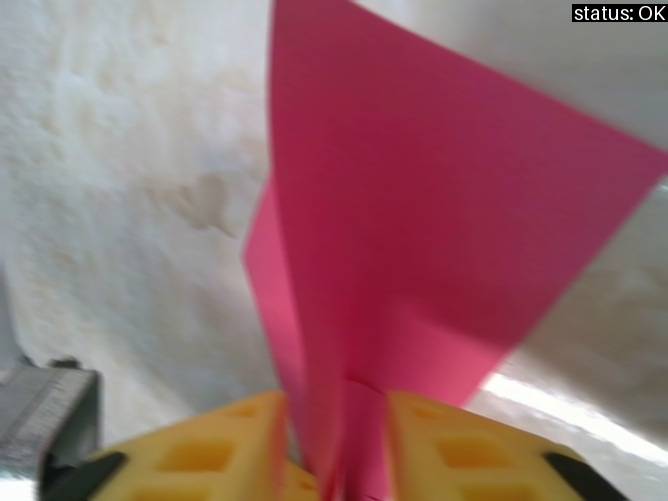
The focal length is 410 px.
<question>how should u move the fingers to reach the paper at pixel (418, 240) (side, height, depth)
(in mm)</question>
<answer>right by 22 millimeters, then up by 28 millimeters, then forward by 32 millimeters</answer>
